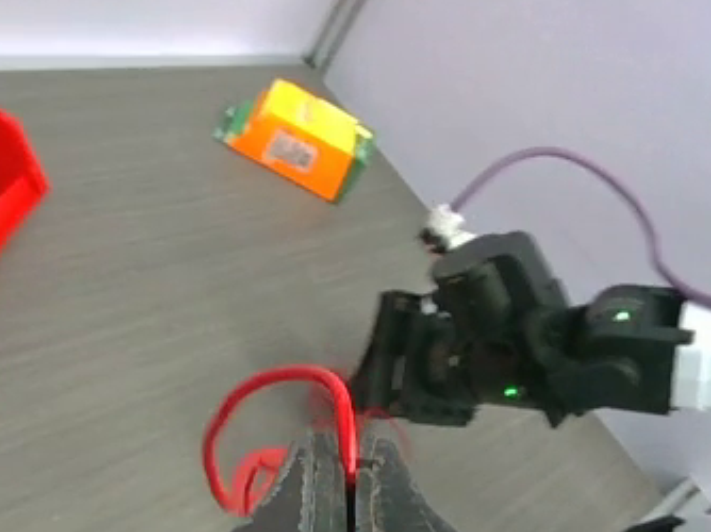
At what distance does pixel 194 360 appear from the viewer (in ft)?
2.32

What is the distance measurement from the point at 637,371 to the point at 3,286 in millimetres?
482

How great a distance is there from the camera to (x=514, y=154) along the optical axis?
3.268 feet

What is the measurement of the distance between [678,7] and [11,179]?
0.65 metres

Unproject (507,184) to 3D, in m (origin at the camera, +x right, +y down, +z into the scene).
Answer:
(0.181, -0.096, 1.008)

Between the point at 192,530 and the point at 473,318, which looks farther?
the point at 192,530

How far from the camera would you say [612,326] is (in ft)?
1.66

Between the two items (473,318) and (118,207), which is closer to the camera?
(473,318)

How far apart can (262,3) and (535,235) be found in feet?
1.43

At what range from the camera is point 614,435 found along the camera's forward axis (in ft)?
3.08

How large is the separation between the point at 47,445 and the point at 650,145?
655 millimetres

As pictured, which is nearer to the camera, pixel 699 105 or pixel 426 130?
pixel 699 105

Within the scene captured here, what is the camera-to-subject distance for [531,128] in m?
0.97

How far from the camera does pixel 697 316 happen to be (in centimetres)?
50.6

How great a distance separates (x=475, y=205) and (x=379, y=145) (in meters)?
0.17

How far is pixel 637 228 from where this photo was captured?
0.91 meters

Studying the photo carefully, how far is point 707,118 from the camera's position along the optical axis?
2.748 ft

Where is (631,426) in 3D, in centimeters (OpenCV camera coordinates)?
(31.3, 18.2, 93.2)

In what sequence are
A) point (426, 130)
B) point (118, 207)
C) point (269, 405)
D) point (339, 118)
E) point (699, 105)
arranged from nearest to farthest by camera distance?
point (269, 405), point (118, 207), point (699, 105), point (339, 118), point (426, 130)

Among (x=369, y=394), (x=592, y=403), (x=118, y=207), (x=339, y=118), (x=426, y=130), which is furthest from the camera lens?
(x=426, y=130)

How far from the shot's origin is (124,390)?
0.65 metres

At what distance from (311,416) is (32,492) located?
0.25 meters

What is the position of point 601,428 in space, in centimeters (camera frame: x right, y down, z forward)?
(27.5, 18.2, 91.7)
